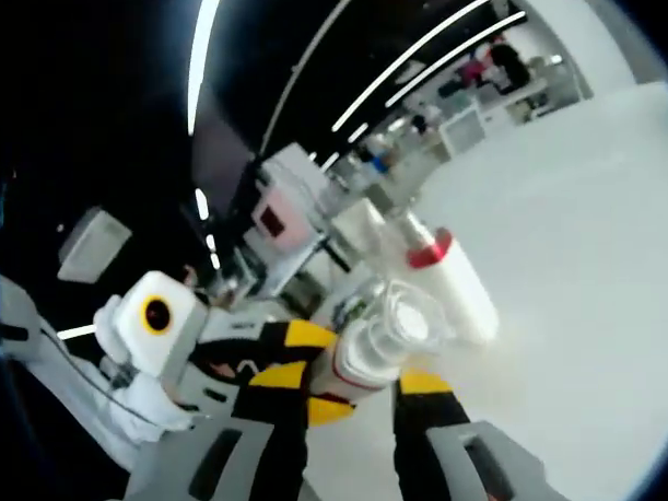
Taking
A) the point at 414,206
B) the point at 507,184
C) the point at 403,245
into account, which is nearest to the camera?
the point at 403,245

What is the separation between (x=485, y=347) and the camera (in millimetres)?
183

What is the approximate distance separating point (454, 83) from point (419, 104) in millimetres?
814

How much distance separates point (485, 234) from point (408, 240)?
0.25m

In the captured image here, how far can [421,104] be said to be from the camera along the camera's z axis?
3.39 m

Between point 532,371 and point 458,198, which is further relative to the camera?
point 458,198

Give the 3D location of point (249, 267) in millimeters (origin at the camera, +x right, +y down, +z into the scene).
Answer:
(-553, 107, 1455)

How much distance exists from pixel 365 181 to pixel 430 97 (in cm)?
214.2

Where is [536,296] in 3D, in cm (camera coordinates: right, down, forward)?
(21.1, 4.7, 17.2)

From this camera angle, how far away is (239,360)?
161 mm

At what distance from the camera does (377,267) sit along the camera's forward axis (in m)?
0.23

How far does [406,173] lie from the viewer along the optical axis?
8.607 ft

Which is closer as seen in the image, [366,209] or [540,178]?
[366,209]

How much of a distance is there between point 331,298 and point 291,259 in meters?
0.24

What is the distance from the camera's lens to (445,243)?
166 millimetres

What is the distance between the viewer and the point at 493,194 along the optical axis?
1.351 ft

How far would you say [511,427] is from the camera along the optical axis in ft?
0.32
